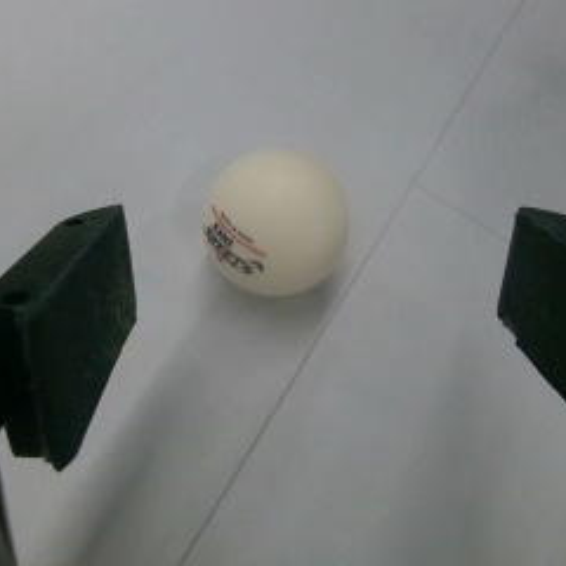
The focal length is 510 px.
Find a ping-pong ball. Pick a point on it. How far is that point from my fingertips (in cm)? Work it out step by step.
Where the fingertips would meet: at (307, 261), depth ≈ 10.8 cm
Ping-pong ball: at (277, 220), depth ≈ 12.3 cm
Forward = object depth - fingertip depth = 12.3 - 10.8 = 1.5 cm
Right of the fingertips ≈ -0.7 cm
Down from the fingertips ≈ -1.0 cm
Straight-line distance = sqrt(forward^2 + right^2 + down^2) = sqrt(1.5^2 + (-0.7)^2 + (-1.0)^2) = 1.9 cm
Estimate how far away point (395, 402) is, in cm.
14.6
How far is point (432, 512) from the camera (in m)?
0.134
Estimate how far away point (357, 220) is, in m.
0.174
